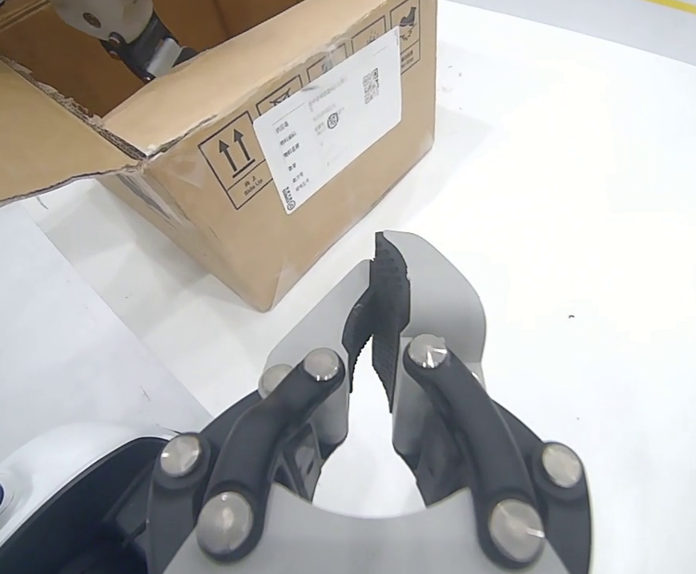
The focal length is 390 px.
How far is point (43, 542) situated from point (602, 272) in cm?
76.1

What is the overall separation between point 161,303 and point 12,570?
1.635 feet

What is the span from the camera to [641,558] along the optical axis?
19.8cm

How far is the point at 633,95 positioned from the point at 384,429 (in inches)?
16.92

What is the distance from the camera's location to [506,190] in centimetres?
33.7

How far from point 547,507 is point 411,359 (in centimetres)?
3.5

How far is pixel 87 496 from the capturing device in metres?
0.571

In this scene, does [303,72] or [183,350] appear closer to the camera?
[303,72]

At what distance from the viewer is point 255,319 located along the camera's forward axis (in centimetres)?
31.6

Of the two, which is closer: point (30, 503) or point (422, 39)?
point (422, 39)

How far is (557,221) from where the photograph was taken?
0.313 meters

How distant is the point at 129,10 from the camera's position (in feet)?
0.791

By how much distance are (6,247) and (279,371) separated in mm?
1636

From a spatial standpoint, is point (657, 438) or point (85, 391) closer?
point (657, 438)

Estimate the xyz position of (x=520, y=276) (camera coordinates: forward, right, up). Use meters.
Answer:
(0.294, 0.133, 0.007)

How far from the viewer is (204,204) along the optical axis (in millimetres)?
217

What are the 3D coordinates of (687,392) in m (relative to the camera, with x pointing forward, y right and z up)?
(0.232, 0.224, -0.072)

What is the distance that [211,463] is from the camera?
7.2 centimetres

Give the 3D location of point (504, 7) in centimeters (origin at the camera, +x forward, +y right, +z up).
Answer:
(160.7, 70.6, 128.4)

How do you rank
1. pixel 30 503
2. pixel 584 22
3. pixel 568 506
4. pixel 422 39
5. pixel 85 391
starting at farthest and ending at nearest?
pixel 584 22 → pixel 85 391 → pixel 30 503 → pixel 422 39 → pixel 568 506

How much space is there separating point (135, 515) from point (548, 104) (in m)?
0.796

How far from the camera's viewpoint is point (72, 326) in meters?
1.079

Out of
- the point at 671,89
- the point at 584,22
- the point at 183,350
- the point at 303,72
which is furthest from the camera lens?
the point at 584,22
